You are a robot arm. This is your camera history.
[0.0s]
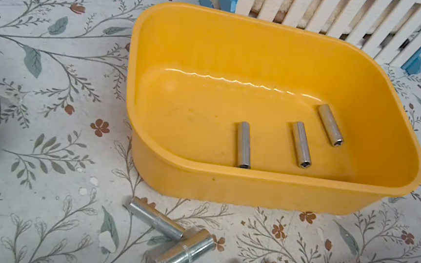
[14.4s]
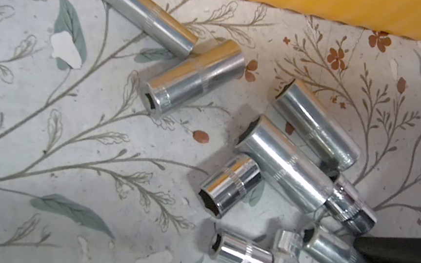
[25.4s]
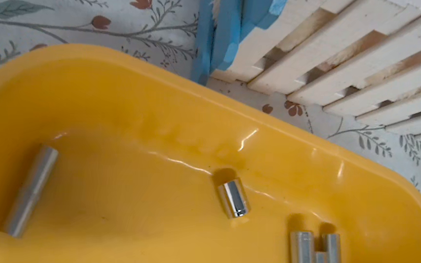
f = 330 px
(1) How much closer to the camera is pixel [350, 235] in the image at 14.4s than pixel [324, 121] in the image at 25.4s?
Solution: 75mm
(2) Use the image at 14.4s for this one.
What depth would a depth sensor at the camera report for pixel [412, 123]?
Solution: 199mm
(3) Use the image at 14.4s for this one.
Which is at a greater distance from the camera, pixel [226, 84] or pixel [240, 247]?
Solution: pixel [226, 84]
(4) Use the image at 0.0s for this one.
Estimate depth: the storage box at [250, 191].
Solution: 239mm
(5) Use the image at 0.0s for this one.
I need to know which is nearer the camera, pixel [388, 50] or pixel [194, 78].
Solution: pixel [194, 78]
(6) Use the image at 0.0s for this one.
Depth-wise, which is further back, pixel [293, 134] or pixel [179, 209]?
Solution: pixel [293, 134]
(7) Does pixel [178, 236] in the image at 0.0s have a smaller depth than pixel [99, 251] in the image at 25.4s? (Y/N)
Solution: N
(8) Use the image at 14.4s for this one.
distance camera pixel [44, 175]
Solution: 126mm
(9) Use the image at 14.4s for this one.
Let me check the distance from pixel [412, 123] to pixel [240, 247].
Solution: 129mm
